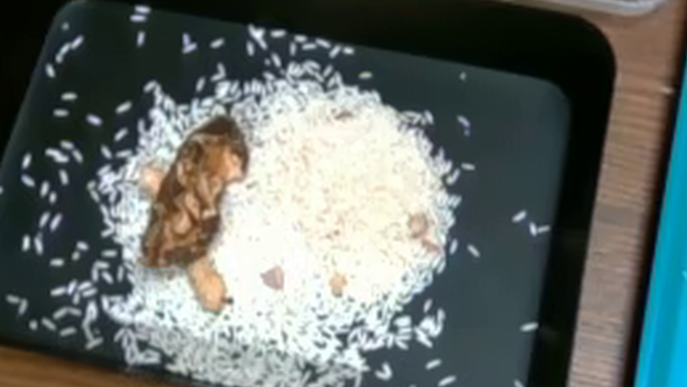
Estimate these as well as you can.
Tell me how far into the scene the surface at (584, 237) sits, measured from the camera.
approx. 35.0 cm
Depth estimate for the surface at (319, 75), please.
approx. 40.0 cm
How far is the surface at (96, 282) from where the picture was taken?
approx. 37.0 cm
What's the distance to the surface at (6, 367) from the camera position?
approx. 36.1 cm
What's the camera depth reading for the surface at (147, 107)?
approx. 40.0 cm
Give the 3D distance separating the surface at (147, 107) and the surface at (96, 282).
approx. 8.4 cm
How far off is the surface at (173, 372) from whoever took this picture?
approx. 35.3 cm
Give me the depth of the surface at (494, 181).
approx. 37.7 cm
